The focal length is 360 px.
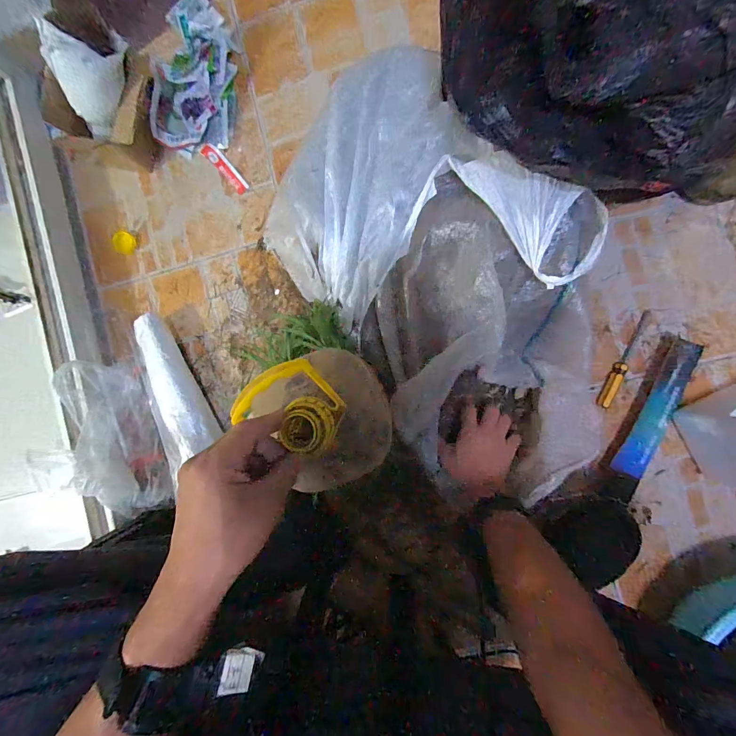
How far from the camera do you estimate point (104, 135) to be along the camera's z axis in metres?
0.622

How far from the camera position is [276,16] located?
646 millimetres

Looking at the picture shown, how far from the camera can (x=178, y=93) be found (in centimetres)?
65.3

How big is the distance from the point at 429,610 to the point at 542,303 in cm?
41.6

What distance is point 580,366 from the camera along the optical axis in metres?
0.512

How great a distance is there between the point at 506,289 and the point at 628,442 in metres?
0.324

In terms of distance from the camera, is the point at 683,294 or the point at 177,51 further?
the point at 177,51

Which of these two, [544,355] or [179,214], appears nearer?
[544,355]

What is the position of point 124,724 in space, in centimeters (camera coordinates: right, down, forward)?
(-15.6, 22.9, 23.3)

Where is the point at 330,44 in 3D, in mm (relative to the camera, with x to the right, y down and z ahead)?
(-67, -572, 644)

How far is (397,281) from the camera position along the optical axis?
54.4 cm

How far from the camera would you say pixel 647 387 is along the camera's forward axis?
0.581 m

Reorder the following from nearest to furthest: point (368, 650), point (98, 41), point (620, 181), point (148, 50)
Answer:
point (368, 650), point (620, 181), point (98, 41), point (148, 50)

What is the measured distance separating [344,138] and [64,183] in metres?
0.572

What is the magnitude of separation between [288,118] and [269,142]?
5.3 cm

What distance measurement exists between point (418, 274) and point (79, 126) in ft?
2.050

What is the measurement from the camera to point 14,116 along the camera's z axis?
2.086 ft

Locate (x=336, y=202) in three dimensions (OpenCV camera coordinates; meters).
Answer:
(-0.044, -0.228, 0.500)

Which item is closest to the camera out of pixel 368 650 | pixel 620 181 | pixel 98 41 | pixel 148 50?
pixel 368 650

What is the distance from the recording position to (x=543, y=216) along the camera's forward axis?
0.453 meters

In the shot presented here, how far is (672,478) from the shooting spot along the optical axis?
1.925 feet

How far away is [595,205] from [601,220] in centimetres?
2.0

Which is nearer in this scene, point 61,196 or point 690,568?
point 690,568
